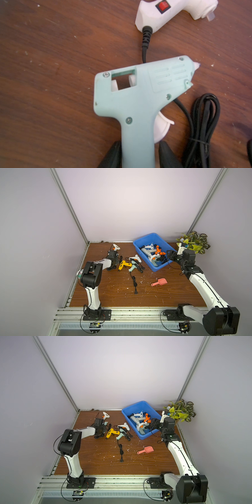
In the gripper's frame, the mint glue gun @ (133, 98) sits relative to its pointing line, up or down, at 4.4 cm up.
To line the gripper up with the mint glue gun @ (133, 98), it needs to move 0.3 cm to the left.
